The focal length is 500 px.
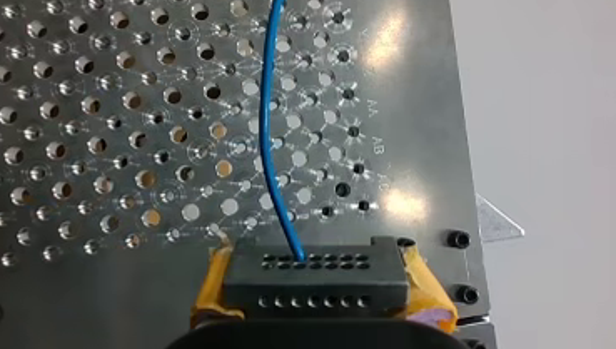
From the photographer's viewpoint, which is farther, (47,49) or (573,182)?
(573,182)

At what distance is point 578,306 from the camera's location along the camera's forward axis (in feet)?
0.99

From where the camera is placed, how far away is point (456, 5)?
287 mm

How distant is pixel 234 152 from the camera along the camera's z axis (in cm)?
26.0

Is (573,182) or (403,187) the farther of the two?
(573,182)

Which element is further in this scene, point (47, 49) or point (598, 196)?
point (598, 196)

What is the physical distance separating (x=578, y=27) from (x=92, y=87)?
27.3 centimetres

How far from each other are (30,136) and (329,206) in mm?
154

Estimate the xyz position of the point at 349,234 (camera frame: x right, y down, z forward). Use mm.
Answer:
(22, 32, 266)

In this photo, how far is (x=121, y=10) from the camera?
10.11 inches

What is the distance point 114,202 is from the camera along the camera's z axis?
9.95 inches

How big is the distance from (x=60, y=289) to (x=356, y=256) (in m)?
0.19

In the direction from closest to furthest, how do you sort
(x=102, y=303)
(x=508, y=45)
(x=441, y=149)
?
(x=102, y=303) → (x=441, y=149) → (x=508, y=45)

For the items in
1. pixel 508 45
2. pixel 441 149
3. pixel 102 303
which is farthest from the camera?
pixel 508 45

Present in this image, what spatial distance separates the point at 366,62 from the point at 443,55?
0.139ft

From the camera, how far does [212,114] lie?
0.852 ft

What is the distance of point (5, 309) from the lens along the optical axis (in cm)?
24.6

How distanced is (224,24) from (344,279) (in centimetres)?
19.1

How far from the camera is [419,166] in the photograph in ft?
0.89

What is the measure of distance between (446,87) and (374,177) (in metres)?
0.06

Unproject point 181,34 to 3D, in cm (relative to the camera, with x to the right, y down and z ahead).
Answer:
(-6.5, -7.2, 26.2)

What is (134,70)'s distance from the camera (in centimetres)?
25.6

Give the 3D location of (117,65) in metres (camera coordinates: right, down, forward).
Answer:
(-0.096, -0.054, 0.256)
